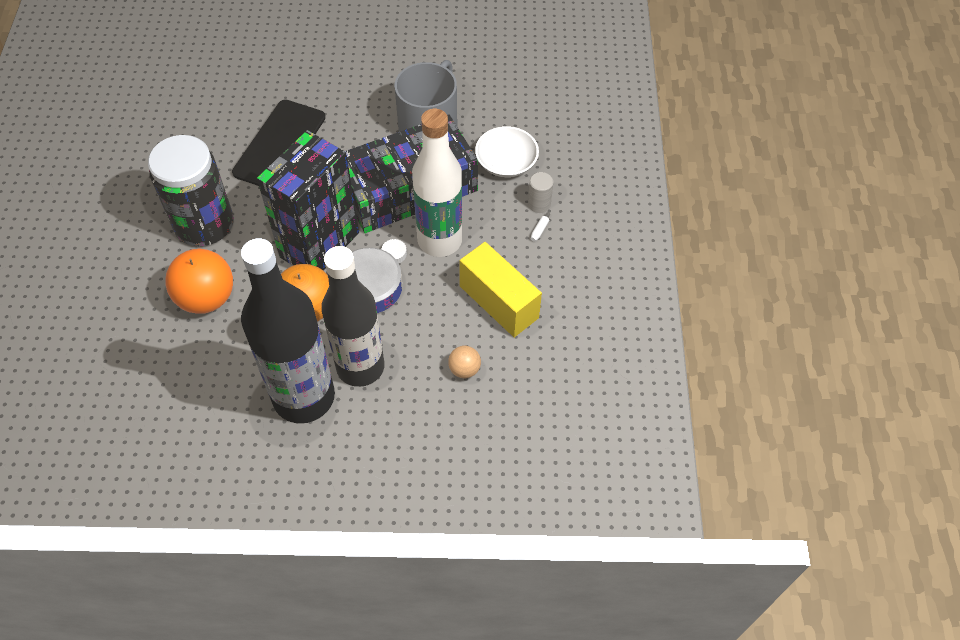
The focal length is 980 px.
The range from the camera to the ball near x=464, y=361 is 1.164 metres.
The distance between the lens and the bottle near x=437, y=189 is 1.168 metres.
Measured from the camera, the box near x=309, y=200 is 1.151 metres away.
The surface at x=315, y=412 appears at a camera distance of 1.148 metres.
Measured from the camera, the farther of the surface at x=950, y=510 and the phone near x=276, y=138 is the surface at x=950, y=510.
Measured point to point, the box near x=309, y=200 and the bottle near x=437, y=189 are 0.152 metres apart.
